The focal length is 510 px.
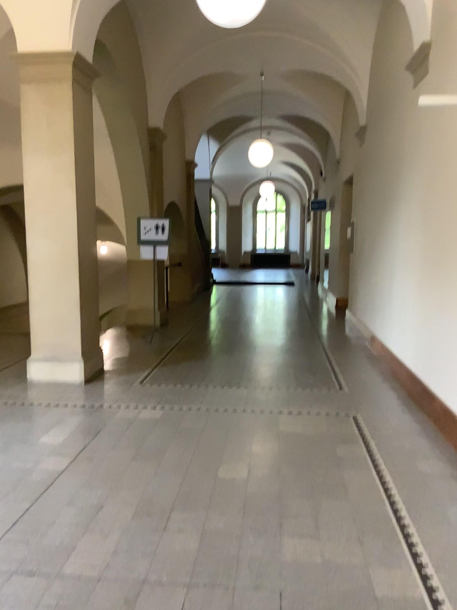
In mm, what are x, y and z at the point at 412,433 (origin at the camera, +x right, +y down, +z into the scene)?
(1510, 1108, 4152)

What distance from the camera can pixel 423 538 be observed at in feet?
8.84

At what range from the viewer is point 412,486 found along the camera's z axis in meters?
3.28

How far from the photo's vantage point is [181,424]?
4375 millimetres

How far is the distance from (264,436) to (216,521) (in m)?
1.35

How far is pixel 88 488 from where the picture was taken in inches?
126

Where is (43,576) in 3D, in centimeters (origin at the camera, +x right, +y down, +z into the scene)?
(-85, 128, 234)

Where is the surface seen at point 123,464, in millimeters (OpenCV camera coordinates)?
(-727, 1165, 3551)

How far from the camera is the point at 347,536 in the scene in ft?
8.87

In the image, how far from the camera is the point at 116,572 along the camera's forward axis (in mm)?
2379

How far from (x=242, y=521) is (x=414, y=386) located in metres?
2.47

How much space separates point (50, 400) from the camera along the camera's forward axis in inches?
193

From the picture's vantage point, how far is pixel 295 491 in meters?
3.20

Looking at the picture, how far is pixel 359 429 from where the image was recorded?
4.29 metres

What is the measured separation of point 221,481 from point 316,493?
0.62 m
